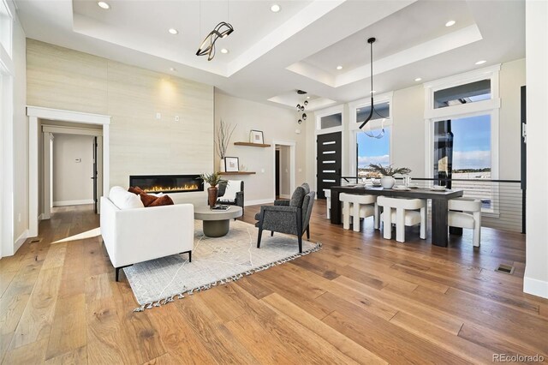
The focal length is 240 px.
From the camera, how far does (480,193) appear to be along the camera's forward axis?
201 inches

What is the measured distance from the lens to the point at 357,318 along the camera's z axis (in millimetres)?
1800

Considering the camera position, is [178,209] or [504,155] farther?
[504,155]

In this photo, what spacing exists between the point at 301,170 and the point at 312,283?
6884mm

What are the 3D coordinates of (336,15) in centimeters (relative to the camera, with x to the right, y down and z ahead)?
(86, -229, 328)

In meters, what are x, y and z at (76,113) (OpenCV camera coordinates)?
(-3.59, -1.25, 4.35)

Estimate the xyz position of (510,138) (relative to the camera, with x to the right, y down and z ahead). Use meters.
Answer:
(4.65, -0.87, 4.70)

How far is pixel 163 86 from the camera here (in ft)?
17.6

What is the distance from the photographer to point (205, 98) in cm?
597

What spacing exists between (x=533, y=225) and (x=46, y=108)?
665 cm

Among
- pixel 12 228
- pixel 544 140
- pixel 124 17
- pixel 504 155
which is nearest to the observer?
pixel 544 140

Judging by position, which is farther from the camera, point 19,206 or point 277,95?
point 277,95

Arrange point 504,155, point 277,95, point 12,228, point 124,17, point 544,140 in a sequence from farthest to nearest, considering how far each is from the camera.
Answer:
1. point 277,95
2. point 504,155
3. point 124,17
4. point 12,228
5. point 544,140

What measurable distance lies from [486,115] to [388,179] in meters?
2.79

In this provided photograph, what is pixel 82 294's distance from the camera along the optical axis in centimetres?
215

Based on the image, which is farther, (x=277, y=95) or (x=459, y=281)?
(x=277, y=95)

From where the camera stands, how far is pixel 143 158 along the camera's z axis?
5.11m

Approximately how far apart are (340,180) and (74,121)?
6.90 metres

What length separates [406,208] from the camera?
3658mm

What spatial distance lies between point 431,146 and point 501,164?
4.46 feet

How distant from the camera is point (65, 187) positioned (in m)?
7.71

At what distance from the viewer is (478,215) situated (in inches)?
135

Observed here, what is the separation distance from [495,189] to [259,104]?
6.37 m
